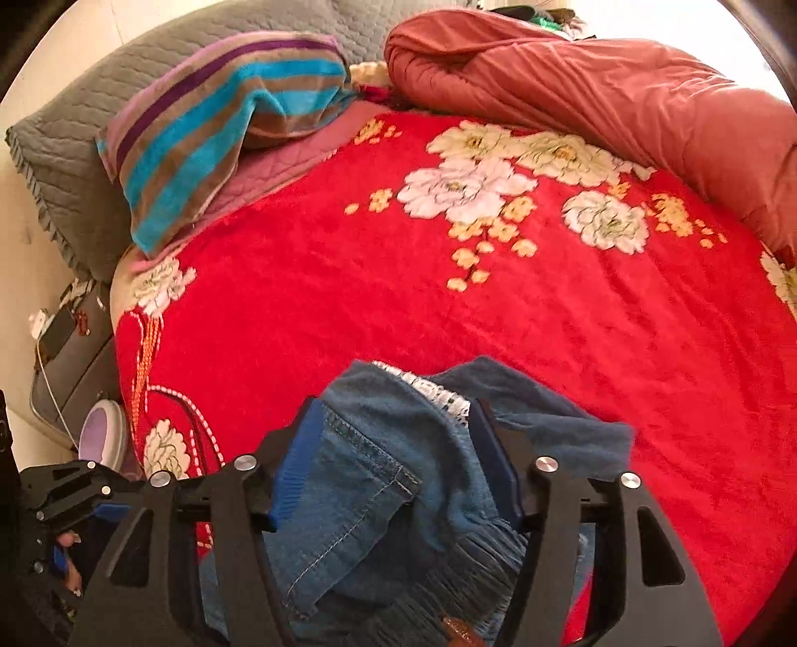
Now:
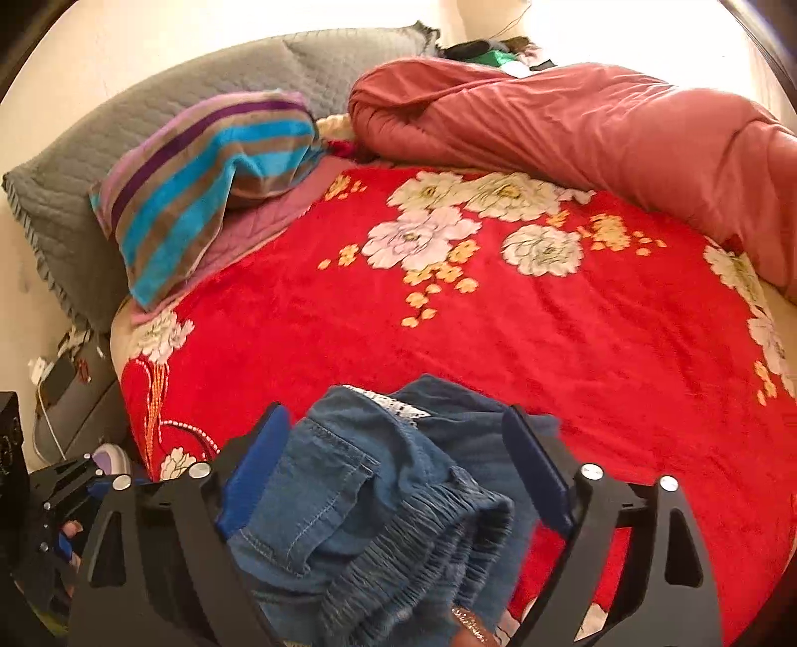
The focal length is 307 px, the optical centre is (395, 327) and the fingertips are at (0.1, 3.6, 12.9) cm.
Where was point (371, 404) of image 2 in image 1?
[412, 394]
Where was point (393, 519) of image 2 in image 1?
[440, 566]
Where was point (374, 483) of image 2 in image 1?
[414, 509]
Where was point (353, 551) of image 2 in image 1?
[379, 598]
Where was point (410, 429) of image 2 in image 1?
[464, 433]
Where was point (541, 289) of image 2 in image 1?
[607, 265]
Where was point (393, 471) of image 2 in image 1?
[439, 492]
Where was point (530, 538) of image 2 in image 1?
[588, 575]
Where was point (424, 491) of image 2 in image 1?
[486, 532]
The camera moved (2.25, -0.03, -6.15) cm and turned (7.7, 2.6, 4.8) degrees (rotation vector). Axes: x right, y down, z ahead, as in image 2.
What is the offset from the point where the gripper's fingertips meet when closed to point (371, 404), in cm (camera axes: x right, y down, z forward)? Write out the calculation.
Same point in image 1: (412, 394)
Lens distortion: small
Corrected for the turn = (412, 394) rotated by (-7.7, -2.6, -4.8) degrees = (406, 437)
Disparity in x = 406 - 371 = 35 px
Pixels from centre = 406 - 395 = 11 px
Depth = (focal length * move right - pixels from centre * move ahead) / disparity = (307 * 2.25 - 11 * (-6.15)) / 35 = (690.75 - (-67.65)) / 35 = 758.4 / 35 = 21.7 cm
Right of the camera ≈ -1.7 cm
Down from the camera ≈ 5.6 cm
Offset = (right, down, depth) - fingertips = (-1.7, 5.6, 21.7) - (0.1, 3.6, 12.9) = (-1.8, 2.0, 8.8) cm
Would the fingertips close on that exact spot? no
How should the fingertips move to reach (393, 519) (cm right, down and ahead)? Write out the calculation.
Same point in image 1: (440, 566)
Lens distortion: too large to triangulate
Depth ≈ 13.9 cm
Right of the camera ≈ -0.1 cm
Down from the camera ≈ 10.1 cm
Offset = (right, down, depth) - fingertips = (-0.1, 10.1, 13.9) - (0.1, 3.6, 12.9) = (-0.2, 6.5, 1.0) cm
Would the fingertips close on that exact spot? no
